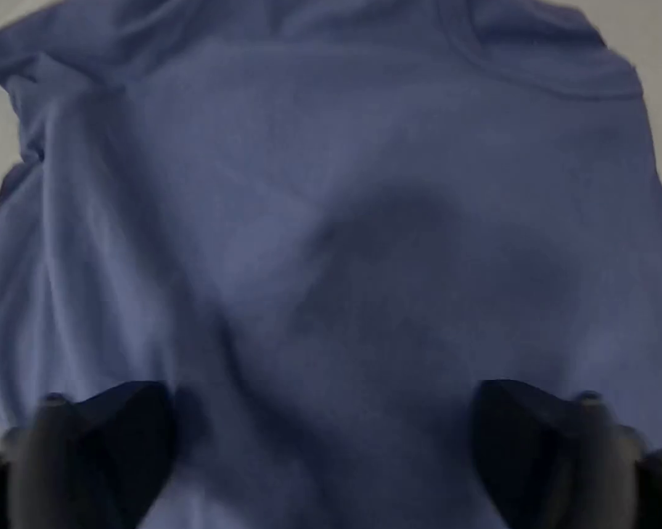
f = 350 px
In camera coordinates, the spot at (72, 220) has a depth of 12 cm.
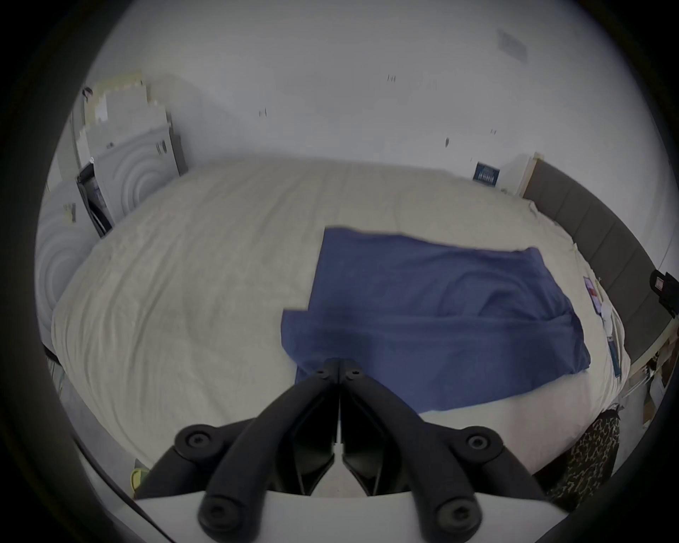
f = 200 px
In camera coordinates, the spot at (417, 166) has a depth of 94 cm.
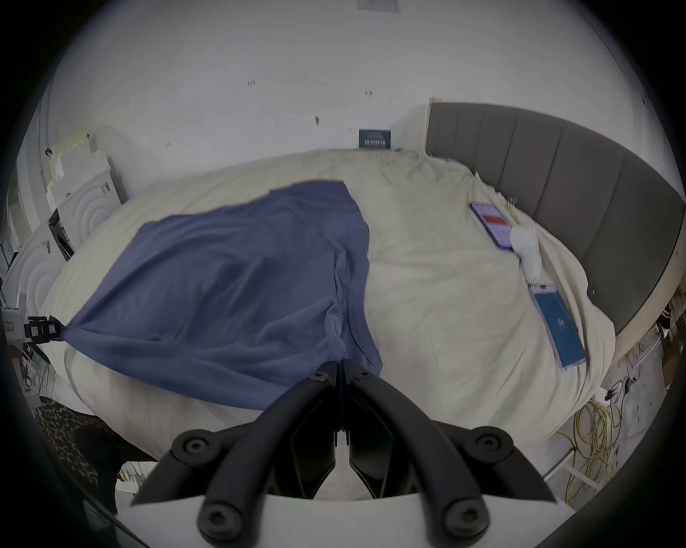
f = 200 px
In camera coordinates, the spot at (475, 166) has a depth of 52 cm.
